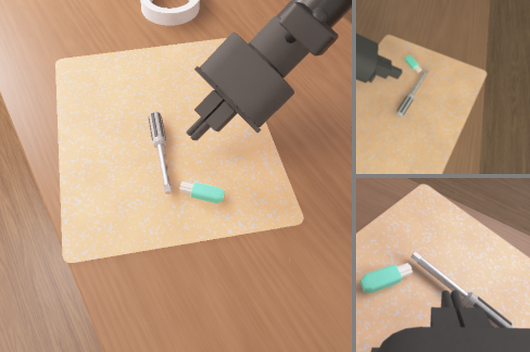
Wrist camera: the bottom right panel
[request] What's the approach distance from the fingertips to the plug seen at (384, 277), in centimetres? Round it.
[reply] The approach depth from the fingertips to the plug seen at (384, 277) is about 3 cm.
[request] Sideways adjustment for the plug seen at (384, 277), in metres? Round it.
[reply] The side offset from the fingertips to the plug seen at (384, 277) works out to 0.06 m to the left.
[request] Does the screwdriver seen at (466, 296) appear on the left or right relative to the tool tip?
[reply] The lateral correction needed for the screwdriver seen at (466, 296) is to the right.
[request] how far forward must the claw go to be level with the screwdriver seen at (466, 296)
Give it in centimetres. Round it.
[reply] To be level with the screwdriver seen at (466, 296), the gripper must still advance 4 cm.
